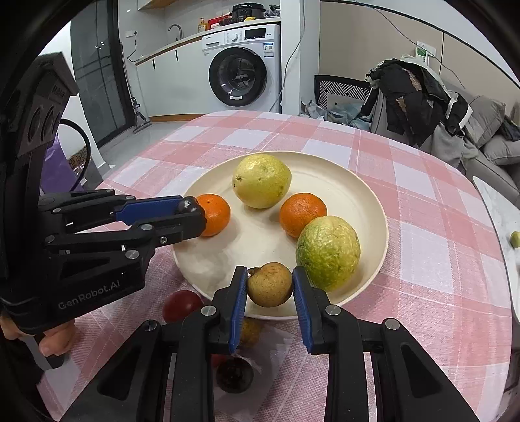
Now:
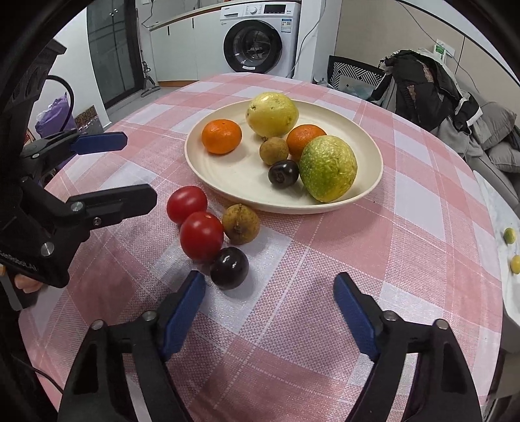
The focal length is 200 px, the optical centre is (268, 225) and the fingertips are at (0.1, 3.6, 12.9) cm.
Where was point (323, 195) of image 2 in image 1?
[323, 289]
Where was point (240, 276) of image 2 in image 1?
[244, 384]
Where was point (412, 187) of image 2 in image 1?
[418, 237]
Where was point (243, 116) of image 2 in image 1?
[231, 182]
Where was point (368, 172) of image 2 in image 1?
[373, 241]
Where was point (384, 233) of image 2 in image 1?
[390, 308]
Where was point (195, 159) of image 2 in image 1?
[181, 255]
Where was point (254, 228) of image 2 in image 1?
[254, 338]
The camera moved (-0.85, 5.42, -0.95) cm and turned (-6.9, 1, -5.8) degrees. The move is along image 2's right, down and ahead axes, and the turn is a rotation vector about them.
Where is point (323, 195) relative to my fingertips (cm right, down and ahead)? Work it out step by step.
In image 1: (323, 289)
Lens distortion: small
Without the rotation = (323, 289) rotated by (6.9, -1, 5.8) degrees = (312, 268)
Shift in y = 268 − 195 = 73 px
Pixels from centre = 268 − 225 = 43 px
Depth = (focal length × move down − pixels from centre × move ahead) ÷ shift = (200 × 5.42 − 43 × (-0.95)) ÷ 73 = (1084 − (-40.85)) ÷ 73 = 1124.85 ÷ 73 = 15.4 cm
Right of the camera = (x − centre x) × depth ÷ focal length = (323 − 268) × 15.4 ÷ 200 = 4.2 cm
Down from the camera = (y − centre y) × depth ÷ focal length = (195 − 225) × 15.4 ÷ 200 = -2.3 cm
From the fingertips = (right, down, depth) − fingertips = (4.2, -2.3, 15.4) − (0.1, 3.6, 12.9) = (4.1, -5.9, 2.5) cm
If I closed now, would that point be between the fingertips? no
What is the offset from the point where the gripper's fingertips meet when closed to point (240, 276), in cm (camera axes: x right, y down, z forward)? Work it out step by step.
In image 1: (244, 384)
Lens distortion: too large to triangulate
Depth ≈ 11.3 cm
Right of the camera ≈ -1.7 cm
Down from the camera ≈ 3.0 cm
From the fingertips = (right, down, depth) − fingertips = (-1.7, 3.0, 11.3) − (0.1, 3.6, 12.9) = (-1.8, -0.6, -1.6) cm
If I closed now, would that point be between the fingertips? maybe
